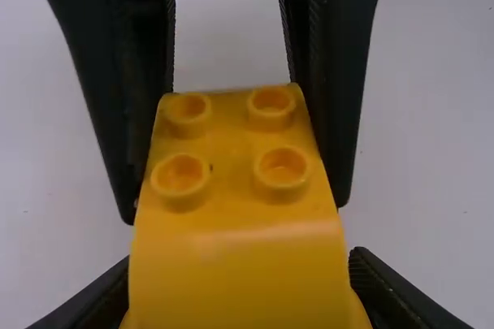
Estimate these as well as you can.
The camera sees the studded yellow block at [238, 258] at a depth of 0.05m.
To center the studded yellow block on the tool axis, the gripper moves 0.00m left and 0.04m up.
